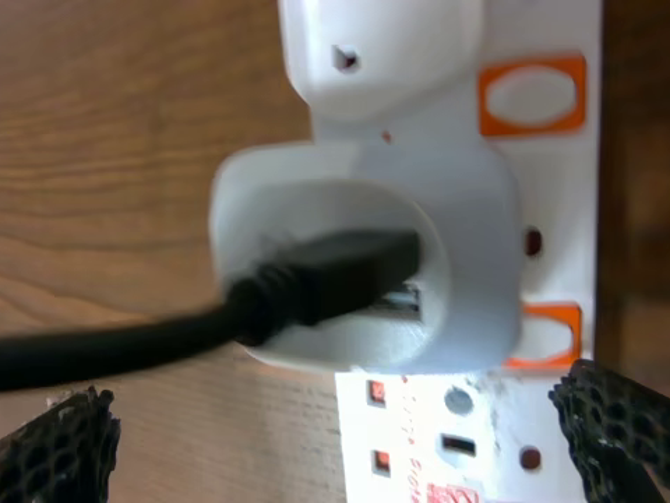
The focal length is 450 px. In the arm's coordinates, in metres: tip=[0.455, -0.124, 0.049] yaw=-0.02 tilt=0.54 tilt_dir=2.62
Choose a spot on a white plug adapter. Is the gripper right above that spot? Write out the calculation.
White plug adapter: at (299, 190)
Going straight down, the gripper lands at: (403, 329)
Error right in the image ~ -0.003 m
Error up in the image ~ 0.047 m
Image right, in the arm's axes = (cos(yaw), sin(yaw)) = (cos(-0.02), sin(-0.02)) = (1.000, -0.020)
Image up, in the arm's axes = (-sin(yaw), cos(yaw)) = (0.020, 1.000)
Move = error right * image right + error up * image up = -0.003 * (1.000, -0.020) + 0.047 * (0.020, 1.000) = (-0.002, 0.047) m
Target = tip + move = (0.455, -0.124) + (-0.002, 0.047) = (0.453, -0.077) m
Distance to move = sqrt((-0.002)**2 + 0.047**2) = 0.047 m
Lined up (within 0.02 m)? 0.047 >= 0.02, so no
